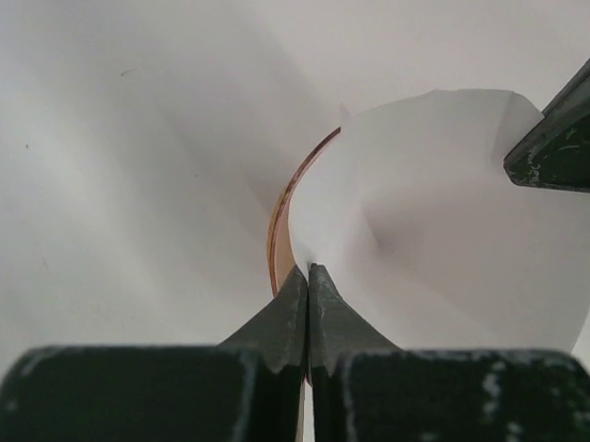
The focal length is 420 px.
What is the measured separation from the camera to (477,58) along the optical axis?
0.374 meters

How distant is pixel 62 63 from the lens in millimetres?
375

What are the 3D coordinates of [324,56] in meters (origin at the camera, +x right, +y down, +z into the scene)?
(0.027, -0.149, 0.375)

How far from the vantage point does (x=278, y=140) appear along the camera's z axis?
1.199 ft

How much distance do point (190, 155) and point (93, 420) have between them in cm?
35.0

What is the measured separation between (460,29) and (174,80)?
0.879 ft

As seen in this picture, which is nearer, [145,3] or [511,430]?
[511,430]

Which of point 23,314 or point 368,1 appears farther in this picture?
point 368,1

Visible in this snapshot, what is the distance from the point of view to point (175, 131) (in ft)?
1.204

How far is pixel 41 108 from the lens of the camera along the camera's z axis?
0.370 meters

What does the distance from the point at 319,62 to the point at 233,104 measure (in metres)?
0.086

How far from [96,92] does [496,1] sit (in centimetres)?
37.8

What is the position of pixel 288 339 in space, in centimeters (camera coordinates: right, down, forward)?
(-0.1, 2.3, 8.1)

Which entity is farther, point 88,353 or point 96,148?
point 96,148

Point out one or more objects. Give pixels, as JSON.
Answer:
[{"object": "coffee filter", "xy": [450, 221]}]

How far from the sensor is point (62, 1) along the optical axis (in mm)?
382

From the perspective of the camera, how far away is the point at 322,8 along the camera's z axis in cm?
38.1

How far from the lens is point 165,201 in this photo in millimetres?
359
